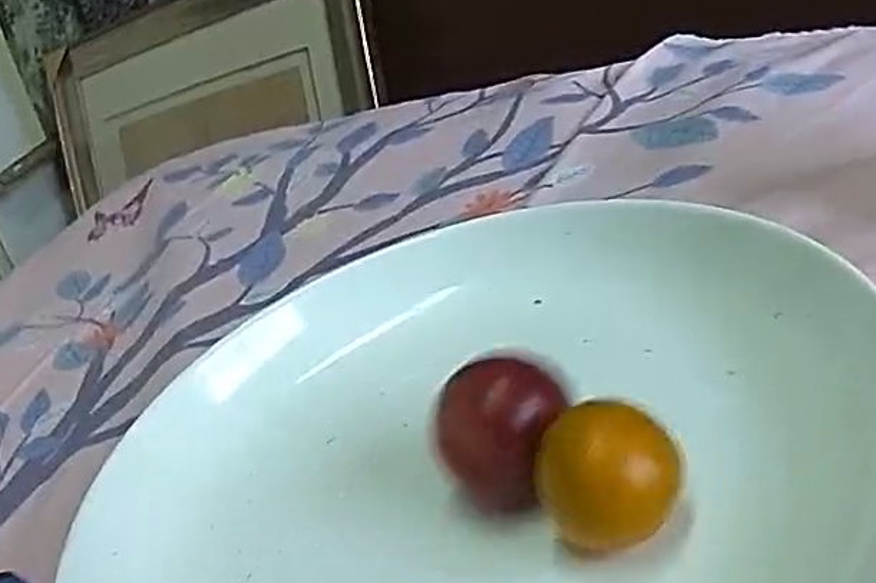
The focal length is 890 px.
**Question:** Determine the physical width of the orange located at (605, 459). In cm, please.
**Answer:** 3.6

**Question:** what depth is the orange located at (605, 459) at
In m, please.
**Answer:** 0.212

